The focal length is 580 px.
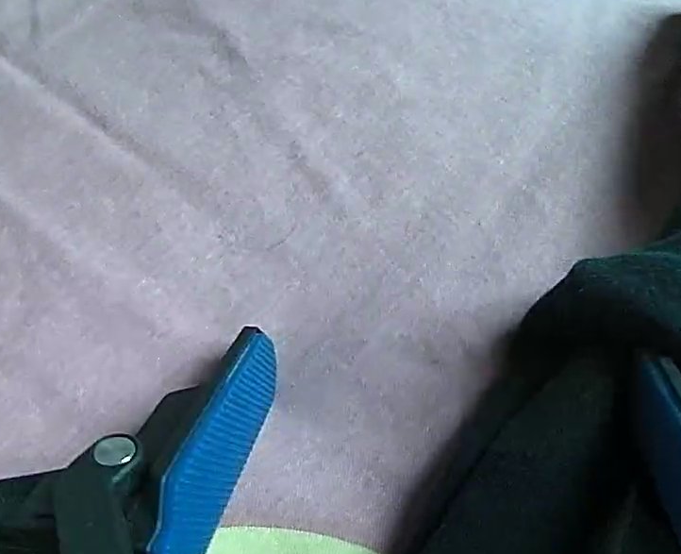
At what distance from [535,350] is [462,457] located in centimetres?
3.0

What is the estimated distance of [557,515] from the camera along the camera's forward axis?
0.309ft

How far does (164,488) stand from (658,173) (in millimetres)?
159

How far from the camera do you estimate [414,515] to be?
0.108 meters

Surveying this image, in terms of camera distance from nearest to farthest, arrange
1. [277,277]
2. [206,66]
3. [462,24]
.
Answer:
[277,277], [206,66], [462,24]

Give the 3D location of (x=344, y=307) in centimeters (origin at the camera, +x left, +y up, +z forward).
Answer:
(-0.1, -0.7, 12.7)

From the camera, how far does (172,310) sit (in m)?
0.121

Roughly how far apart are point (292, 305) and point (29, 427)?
0.064 m

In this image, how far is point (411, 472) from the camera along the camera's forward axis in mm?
112

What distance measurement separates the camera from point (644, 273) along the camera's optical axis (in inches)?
4.10

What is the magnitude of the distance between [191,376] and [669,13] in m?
0.229

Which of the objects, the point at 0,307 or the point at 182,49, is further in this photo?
the point at 182,49

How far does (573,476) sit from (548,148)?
0.097m

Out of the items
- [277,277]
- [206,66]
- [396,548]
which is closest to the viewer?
[396,548]

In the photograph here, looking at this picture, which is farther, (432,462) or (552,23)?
(552,23)

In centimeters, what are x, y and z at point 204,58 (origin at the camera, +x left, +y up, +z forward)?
(4.0, 6.0, 15.4)

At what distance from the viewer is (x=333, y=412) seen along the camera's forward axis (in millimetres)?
116

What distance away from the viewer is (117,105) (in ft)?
0.471

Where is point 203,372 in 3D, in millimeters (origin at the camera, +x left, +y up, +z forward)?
(28, -20, 116)

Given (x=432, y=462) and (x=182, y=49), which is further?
(x=182, y=49)

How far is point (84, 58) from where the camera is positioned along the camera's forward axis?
0.151m

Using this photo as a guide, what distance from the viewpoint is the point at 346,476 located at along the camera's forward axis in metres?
0.111

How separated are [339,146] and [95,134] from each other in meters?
0.064
